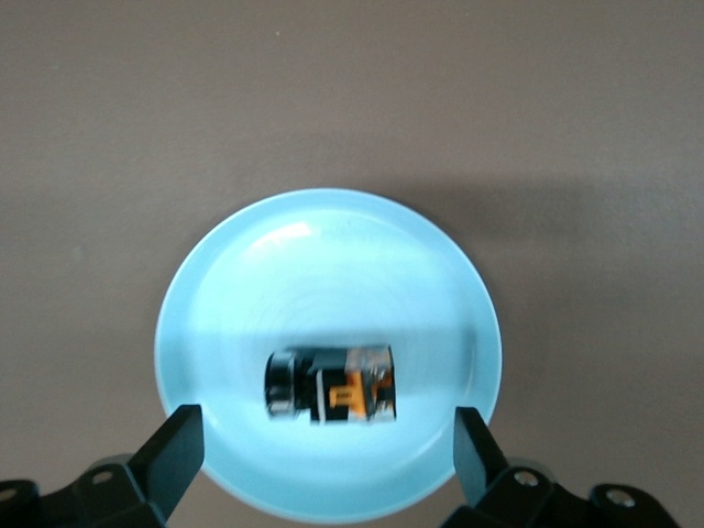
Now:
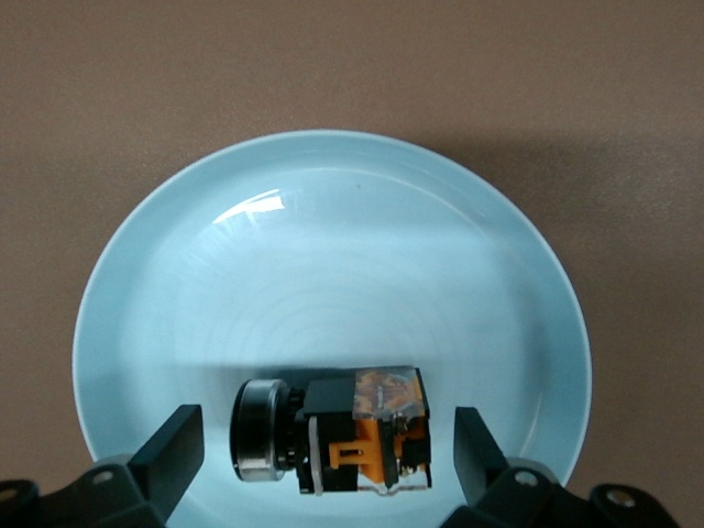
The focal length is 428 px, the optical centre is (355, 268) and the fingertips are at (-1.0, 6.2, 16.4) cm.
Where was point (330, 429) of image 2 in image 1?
[330, 380]
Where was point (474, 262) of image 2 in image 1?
[425, 273]
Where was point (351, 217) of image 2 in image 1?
[343, 243]
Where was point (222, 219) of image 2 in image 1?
[257, 244]
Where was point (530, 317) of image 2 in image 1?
[463, 309]
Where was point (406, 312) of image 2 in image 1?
[380, 305]
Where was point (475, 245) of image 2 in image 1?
[426, 262]
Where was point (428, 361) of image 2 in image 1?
[395, 338]
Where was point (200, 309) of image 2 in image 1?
[240, 305]
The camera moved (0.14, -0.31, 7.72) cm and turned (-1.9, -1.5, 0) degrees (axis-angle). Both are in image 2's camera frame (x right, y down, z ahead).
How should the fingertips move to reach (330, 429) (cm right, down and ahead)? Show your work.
Match in image 1: (330, 380)
Lens distortion: small
Without the rotation = (330, 380) rotated by (1.9, 1.5, 0) degrees = (341, 365)
Disparity in y = 365 - 429 = -64 px
Pixels from centre = 365 - 268 = 97 px
Depth = (focal length * move down - pixels from centre * move ahead) / disparity = (428 * (-0.31) - 97 * 7.72) / (-64) = (-132.68 - 748.84) / (-64) = -881.52 / (-64) = 13.8 cm
Right of the camera = (x - centre x) * depth / focal length = (330 - 355) * 13.8 / 428 = -0.8 cm
Down from the camera = (y - centre y) * depth / focal length = (429 - 268) * 13.8 / 428 = 5.2 cm
From the fingertips = (right, down, depth) - fingertips = (-0.8, 5.2, 13.8) - (-1.0, 6.2, 16.4) = (0.2, -1.0, -2.6) cm
Is that point where the fingertips would close? maybe
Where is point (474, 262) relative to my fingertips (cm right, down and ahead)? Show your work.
Match in image 1: (425, 273)
Lens distortion: small
Without the rotation = (425, 273) rotated by (1.9, 1.5, 0) degrees = (437, 259)
Disparity in x = 437 - 474 = -37 px
Pixels from centre = 437 - 355 = 82 px
Depth = (focal length * move right - pixels from centre * move ahead) / disparity = (428 * 0.14 - 82 * 7.72) / (-37) = (59.92 - 633.04) / (-37) = -573.12 / (-37) = 15.5 cm
Right of the camera = (x - centre x) * depth / focal length = (474 - 355) * 15.5 / 428 = 4.3 cm
Down from the camera = (y - centre y) * depth / focal length = (262 - 268) * 15.5 / 428 = -0.2 cm
From the fingertips = (right, down, depth) - fingertips = (4.3, -0.2, 15.5) - (-1.0, 6.2, 16.4) = (5.3, -6.4, -0.9) cm
Is that point where the fingertips would close? no
